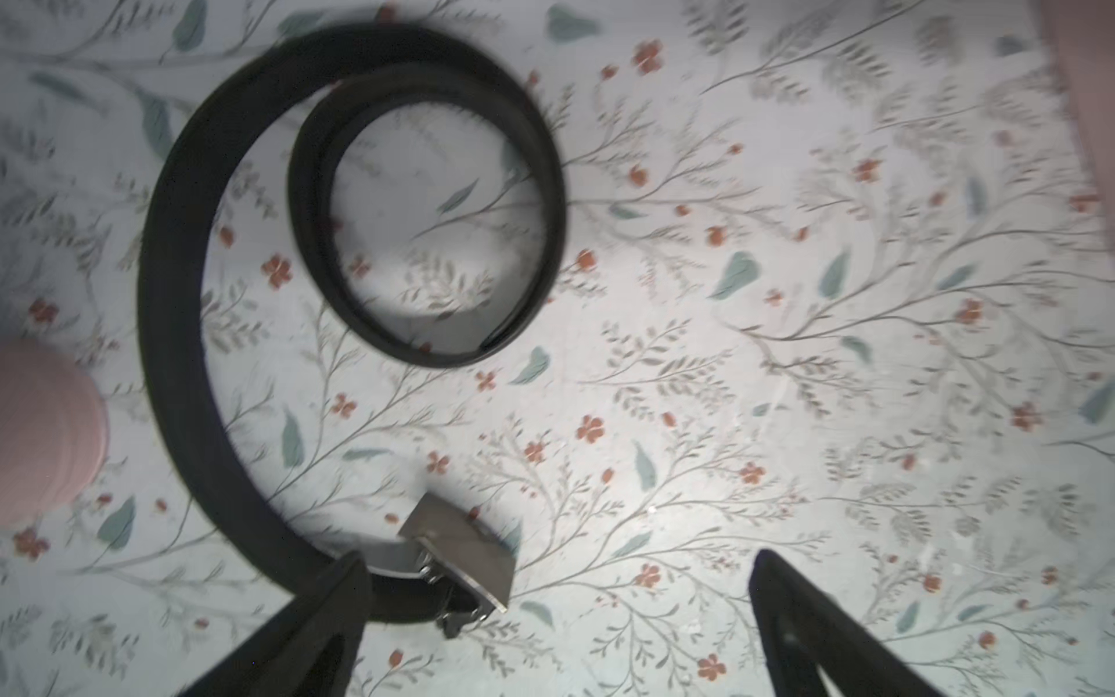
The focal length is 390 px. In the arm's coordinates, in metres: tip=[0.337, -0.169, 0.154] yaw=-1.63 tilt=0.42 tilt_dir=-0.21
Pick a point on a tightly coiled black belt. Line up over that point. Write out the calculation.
Tightly coiled black belt: at (396, 64)
Where the gripper would land: (542, 424)
Gap right in the picture ≈ -0.070 m
Gap up in the picture ≈ 0.175 m
Picture right, in the arm's axes = (cos(yaw), sin(yaw)) = (cos(-1.63), sin(-1.63)) = (-0.059, -0.998)
Picture up, in the arm's axes = (-sin(yaw), cos(yaw)) = (0.998, -0.059)
Move = gap right × picture right + gap up × picture up = -0.070 × (-0.059, -0.998) + 0.175 × (0.998, -0.059) = (0.179, 0.060) m
Target = tip + move = (0.337, -0.169) + (0.179, 0.060) = (0.516, -0.109) m
Distance to move = √(0.179² + 0.060²) = 0.189 m
Already lined up (within 0.02 m)? 0.189 ≥ 0.02, so no
